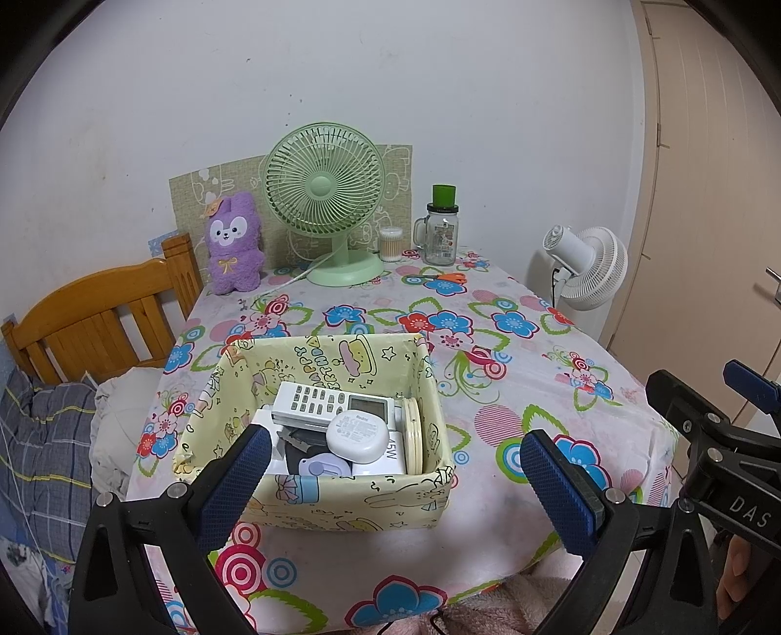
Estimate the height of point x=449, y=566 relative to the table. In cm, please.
0.0
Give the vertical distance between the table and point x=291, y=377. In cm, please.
5.6
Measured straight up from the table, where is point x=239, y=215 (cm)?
16.0
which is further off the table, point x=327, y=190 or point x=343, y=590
point x=327, y=190
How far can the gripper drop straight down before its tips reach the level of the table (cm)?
15.3
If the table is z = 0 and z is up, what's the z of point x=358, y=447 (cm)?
5.5
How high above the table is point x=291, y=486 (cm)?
9.6
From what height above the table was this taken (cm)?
25.8
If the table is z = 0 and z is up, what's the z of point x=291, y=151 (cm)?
27.6
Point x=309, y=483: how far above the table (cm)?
9.7
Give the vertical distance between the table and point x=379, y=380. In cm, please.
4.8
